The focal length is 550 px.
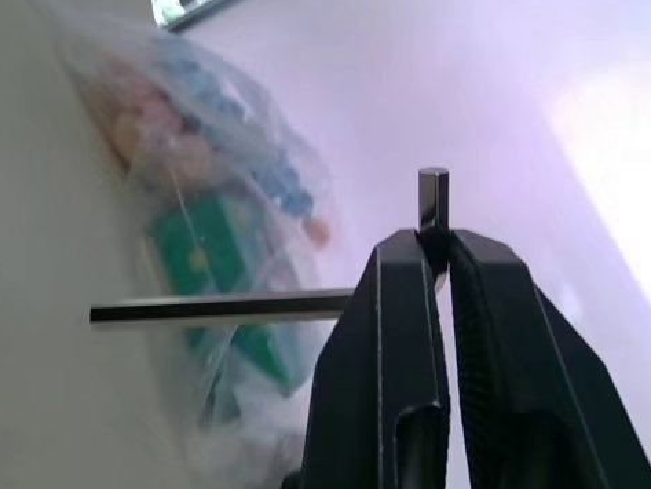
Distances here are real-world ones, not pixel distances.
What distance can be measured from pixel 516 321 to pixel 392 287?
17 mm

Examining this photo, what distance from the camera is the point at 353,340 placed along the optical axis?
7.1 cm

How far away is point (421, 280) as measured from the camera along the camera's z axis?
77mm

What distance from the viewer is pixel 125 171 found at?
46.2cm

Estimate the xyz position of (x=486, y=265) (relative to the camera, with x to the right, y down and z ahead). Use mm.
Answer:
(23, 3, 78)

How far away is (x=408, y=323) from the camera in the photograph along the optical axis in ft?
0.23

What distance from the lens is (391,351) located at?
6.6cm

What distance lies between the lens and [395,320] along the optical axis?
70 mm

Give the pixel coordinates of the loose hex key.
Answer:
[218, 309]

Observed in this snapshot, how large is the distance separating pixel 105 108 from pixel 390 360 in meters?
0.43

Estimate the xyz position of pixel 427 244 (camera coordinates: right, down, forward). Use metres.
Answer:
(0.018, 0.000, 0.096)

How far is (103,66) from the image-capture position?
0.44m

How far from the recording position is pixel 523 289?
0.240ft
